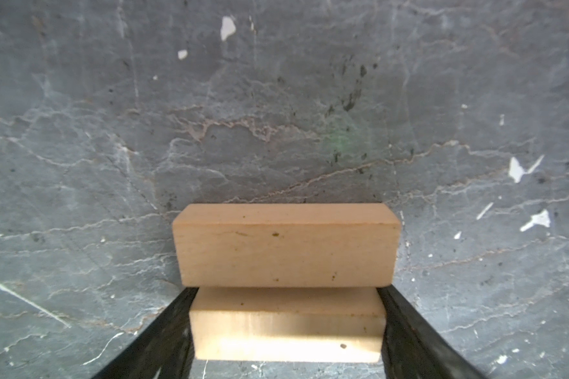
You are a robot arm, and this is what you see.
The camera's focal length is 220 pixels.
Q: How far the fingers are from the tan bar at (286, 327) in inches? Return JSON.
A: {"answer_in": 0.7}
